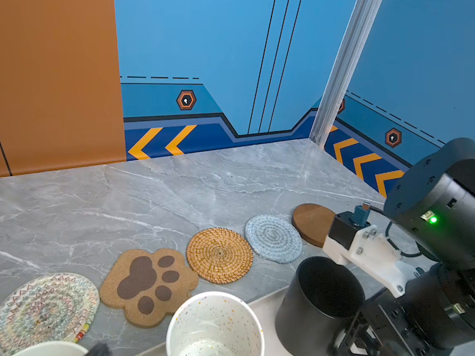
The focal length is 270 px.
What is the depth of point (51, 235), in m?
0.410
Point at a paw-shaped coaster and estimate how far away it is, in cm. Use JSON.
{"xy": [148, 285], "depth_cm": 37.4}
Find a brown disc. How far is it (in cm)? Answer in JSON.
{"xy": [218, 250], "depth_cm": 44.9}
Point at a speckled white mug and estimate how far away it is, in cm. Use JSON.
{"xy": [216, 333], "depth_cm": 32.3}
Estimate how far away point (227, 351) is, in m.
0.331
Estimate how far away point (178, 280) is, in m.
0.390
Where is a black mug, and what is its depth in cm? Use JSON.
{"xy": [324, 295], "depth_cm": 36.7}
